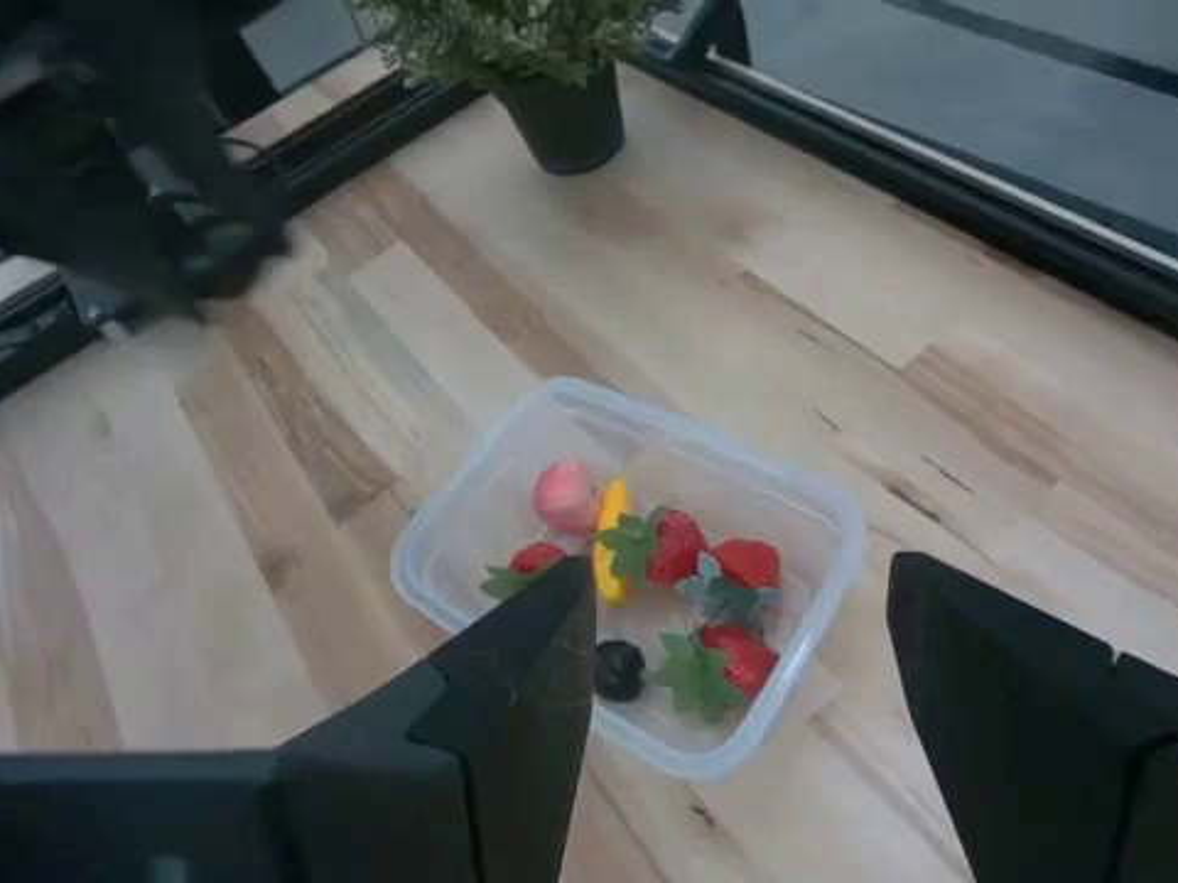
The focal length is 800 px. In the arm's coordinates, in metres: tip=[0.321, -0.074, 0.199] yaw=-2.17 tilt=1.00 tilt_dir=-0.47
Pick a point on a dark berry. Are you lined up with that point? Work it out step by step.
Dark berry: at (619, 668)
Going straight down, the gripper lands at: (819, 851)
Gap right in the image ~ -0.071 m
Gap up in the image ~ 0.067 m
Image right, in the arm's axes = (cos(yaw), sin(yaw)) = (cos(-2.17), sin(-2.17)) = (-0.564, -0.826)
Image up, in the arm's axes = (-sin(yaw), cos(yaw)) = (0.826, -0.564)
Move = gap right * image right + gap up * image up = -0.071 * (-0.564, -0.826) + 0.067 * (0.826, -0.564) = (0.095, 0.021) m
New position = tip + move = (0.321, -0.074) + (0.095, 0.021) = (0.416, -0.053) m
Distance to move = sqrt(0.095**2 + 0.021**2) = 0.097 m
Lined up (within 0.02 m)? 0.097 >= 0.02, so no
